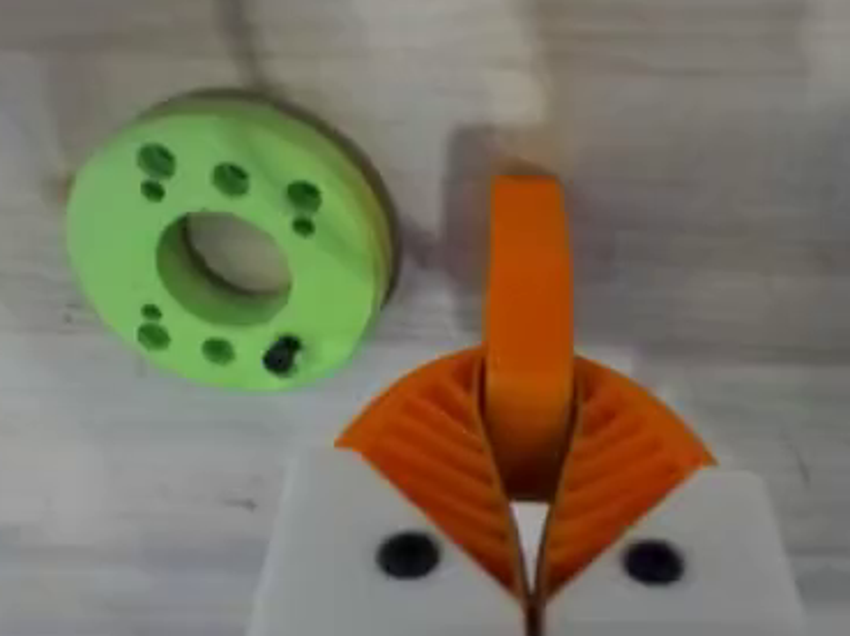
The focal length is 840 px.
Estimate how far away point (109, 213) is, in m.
0.227
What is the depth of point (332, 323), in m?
0.243
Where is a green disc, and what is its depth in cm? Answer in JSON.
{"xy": [219, 157], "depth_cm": 21.6}
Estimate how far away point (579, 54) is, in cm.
21.9
